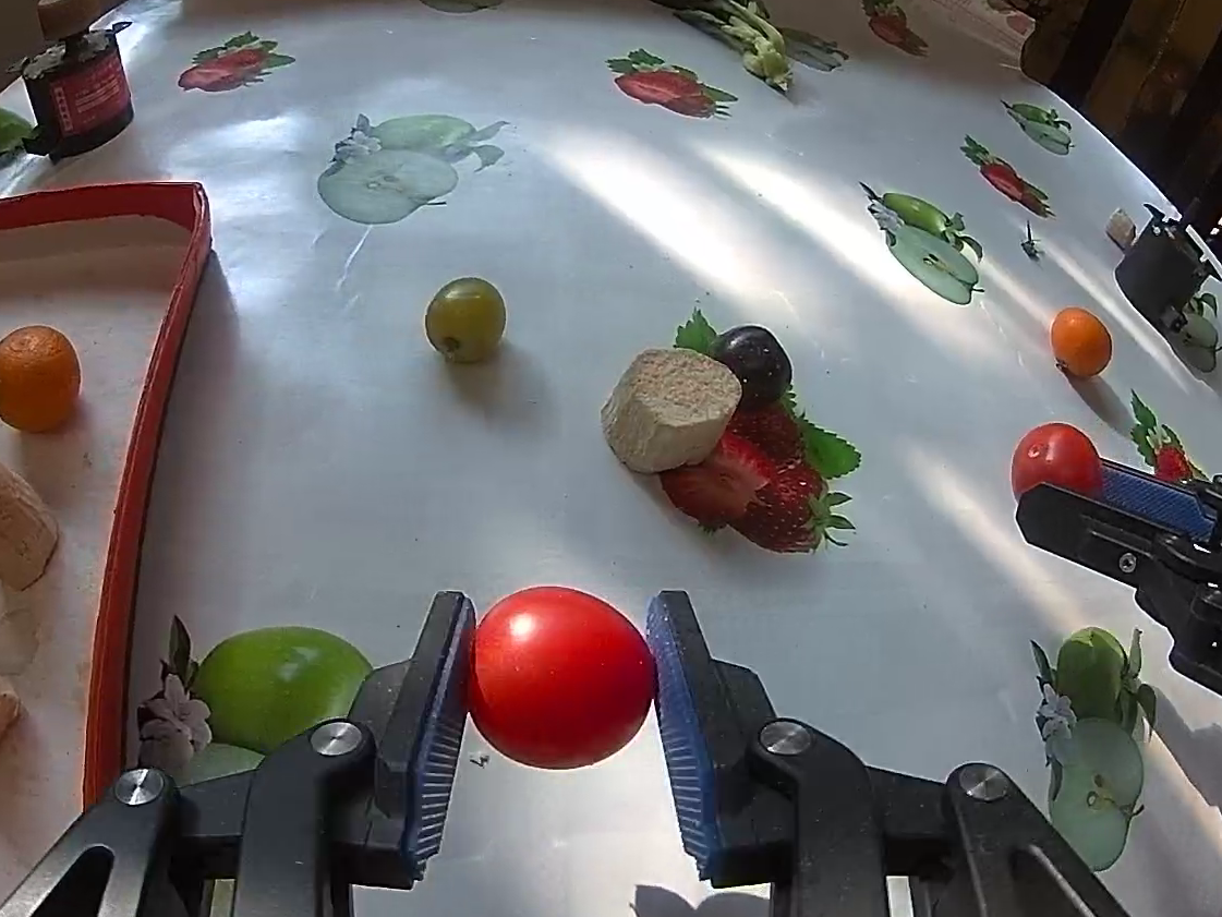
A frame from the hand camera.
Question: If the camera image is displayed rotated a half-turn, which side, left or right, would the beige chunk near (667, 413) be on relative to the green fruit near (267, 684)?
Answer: left

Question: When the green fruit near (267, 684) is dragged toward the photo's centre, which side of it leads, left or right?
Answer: right

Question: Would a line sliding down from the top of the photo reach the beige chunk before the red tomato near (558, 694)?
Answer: yes

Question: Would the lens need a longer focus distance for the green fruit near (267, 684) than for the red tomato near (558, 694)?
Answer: yes

